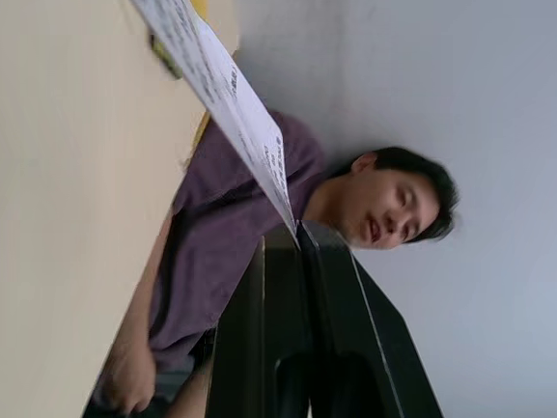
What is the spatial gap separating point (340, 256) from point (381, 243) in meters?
0.69

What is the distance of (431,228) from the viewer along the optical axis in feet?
2.50

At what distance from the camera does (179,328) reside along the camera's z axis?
24.76 inches

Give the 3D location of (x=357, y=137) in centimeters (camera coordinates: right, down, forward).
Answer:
(16.8, -15.3, 81.8)

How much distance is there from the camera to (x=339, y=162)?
2.766 feet

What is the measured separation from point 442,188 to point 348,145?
0.689ft

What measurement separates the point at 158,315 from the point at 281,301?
59.5 cm

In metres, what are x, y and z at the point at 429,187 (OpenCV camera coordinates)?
(0.283, -0.040, 0.726)

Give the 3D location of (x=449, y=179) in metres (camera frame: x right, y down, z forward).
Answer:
(0.327, -0.058, 0.742)

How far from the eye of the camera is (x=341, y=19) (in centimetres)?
67.7

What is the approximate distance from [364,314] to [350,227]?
68.0cm

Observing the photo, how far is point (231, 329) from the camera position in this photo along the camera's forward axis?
63 mm

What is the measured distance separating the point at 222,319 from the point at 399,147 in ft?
2.50

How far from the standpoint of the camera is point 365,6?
2.166ft

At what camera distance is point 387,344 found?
2.42 inches

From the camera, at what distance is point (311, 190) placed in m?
0.77

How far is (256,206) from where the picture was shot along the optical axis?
60.9cm
